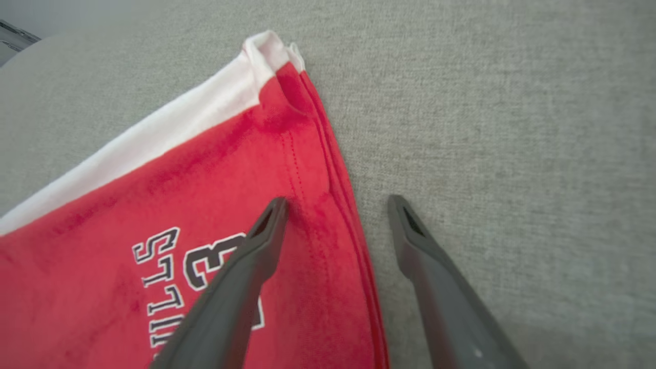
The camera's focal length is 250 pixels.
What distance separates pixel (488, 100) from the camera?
That's 4 in.
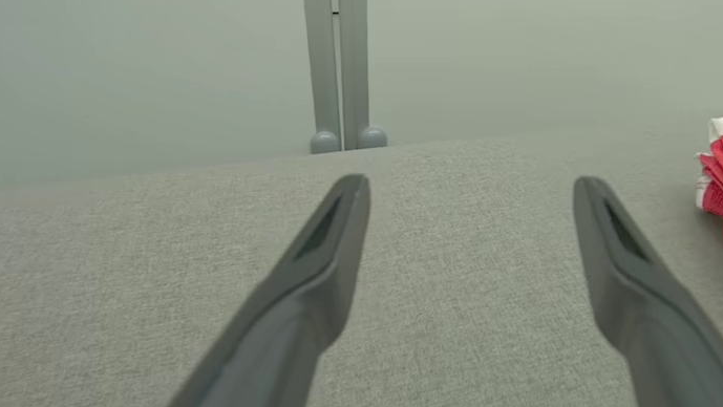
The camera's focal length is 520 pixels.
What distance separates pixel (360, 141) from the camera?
That's 30 in.
